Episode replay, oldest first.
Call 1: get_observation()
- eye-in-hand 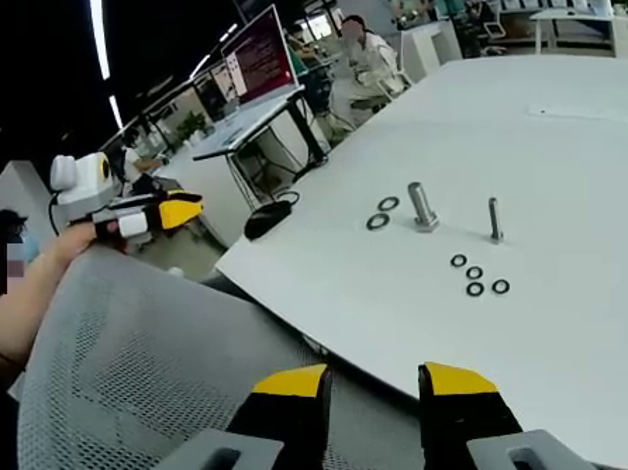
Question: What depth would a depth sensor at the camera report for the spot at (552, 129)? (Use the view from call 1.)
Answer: Looks like 0.388m.

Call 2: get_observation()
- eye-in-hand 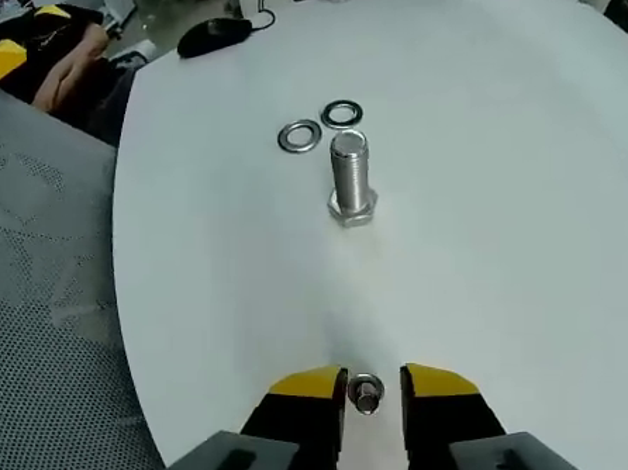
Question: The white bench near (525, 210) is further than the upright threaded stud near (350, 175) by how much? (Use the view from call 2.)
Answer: It's 0.025m deeper.

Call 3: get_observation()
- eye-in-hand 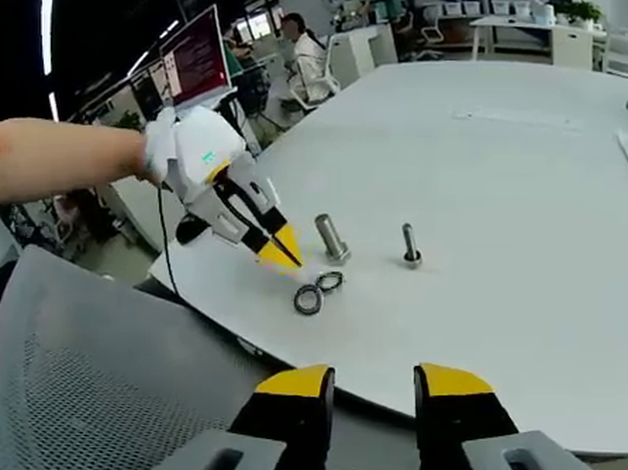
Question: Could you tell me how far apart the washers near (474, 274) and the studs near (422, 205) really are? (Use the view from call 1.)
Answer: Best guess: 0.114m.

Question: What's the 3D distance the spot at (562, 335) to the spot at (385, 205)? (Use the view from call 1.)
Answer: That's roughly 0.322m.

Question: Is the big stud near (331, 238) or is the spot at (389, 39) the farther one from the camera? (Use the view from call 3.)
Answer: Probably the spot at (389, 39).

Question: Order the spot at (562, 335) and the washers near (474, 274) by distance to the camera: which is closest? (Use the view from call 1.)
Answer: The spot at (562, 335) is nearer.

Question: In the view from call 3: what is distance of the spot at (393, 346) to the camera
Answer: About 0.258m.

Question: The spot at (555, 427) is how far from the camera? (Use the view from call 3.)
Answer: Roughly 0.137m from the viewpoint.

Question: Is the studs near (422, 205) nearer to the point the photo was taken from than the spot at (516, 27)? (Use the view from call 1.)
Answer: Yep

